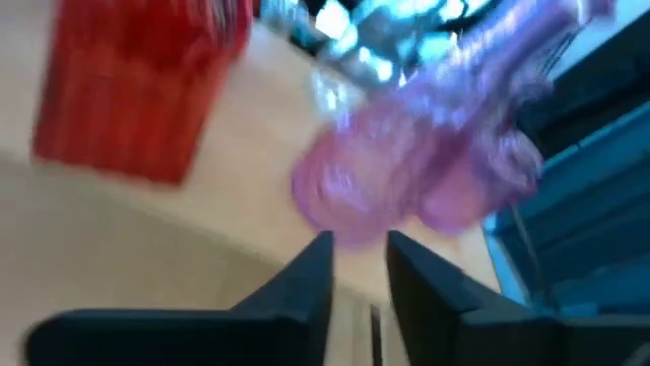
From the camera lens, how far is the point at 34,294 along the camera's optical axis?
207 millimetres

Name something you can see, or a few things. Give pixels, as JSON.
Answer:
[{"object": "pink vase", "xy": [406, 173]}]

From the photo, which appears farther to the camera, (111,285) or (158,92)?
(111,285)

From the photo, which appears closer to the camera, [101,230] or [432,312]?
[432,312]

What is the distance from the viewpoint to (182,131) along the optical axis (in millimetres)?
124

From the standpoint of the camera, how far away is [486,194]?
0.22 metres

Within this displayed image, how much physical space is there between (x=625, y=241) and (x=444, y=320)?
2.88m

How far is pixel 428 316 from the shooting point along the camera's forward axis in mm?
72

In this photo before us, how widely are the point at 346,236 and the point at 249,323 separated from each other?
0.15m

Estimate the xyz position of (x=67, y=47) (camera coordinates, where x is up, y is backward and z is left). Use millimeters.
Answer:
(41, -97, 78)

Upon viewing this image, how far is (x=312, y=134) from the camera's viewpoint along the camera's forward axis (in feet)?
0.74

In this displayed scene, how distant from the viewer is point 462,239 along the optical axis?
26.5 centimetres

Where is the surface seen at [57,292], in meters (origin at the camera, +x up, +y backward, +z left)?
(-0.070, -0.215, 0.179)

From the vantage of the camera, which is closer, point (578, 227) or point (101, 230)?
point (101, 230)

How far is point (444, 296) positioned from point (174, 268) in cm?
25.4

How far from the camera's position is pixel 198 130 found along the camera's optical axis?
0.416ft

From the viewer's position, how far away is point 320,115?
0.25m

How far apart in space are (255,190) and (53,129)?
0.08m
